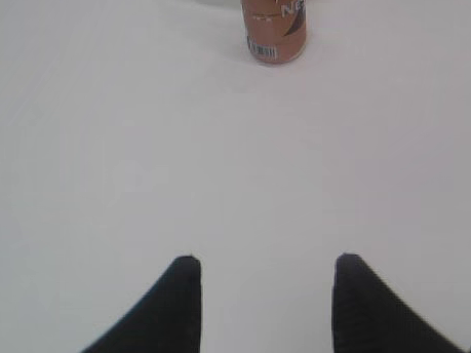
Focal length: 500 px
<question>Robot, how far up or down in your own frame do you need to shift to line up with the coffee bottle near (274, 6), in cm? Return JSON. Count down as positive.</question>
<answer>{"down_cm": -3.9}</answer>
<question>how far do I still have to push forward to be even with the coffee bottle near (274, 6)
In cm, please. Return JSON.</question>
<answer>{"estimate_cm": 34.9}</answer>
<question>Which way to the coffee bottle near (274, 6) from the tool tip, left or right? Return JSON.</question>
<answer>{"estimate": "right"}</answer>
